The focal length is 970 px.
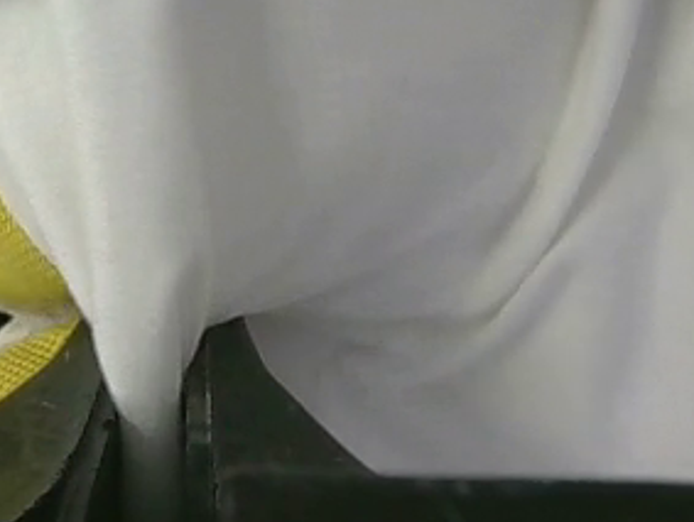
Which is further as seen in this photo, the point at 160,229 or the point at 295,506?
the point at 160,229

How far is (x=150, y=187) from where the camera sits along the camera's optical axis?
109mm

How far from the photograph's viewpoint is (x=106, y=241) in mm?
109

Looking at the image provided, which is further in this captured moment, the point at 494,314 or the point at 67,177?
the point at 494,314

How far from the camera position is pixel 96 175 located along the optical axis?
0.357 feet

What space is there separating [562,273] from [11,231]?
0.090 metres

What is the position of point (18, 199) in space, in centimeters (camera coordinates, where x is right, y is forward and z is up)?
(-4.3, 12.1, 0.8)

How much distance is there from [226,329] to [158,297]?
0.013 metres

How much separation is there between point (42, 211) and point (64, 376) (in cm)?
2.6

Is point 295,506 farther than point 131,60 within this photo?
No

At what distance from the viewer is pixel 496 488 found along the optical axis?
0.036 meters

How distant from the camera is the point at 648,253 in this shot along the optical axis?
17.0 centimetres

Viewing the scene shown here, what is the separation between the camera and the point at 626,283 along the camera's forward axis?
17.0 cm

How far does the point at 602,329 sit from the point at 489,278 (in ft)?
0.072

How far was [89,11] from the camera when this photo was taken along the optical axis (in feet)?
0.355

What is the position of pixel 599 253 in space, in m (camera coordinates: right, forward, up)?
(0.041, 0.168, 0.002)

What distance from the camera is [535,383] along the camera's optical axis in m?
0.169

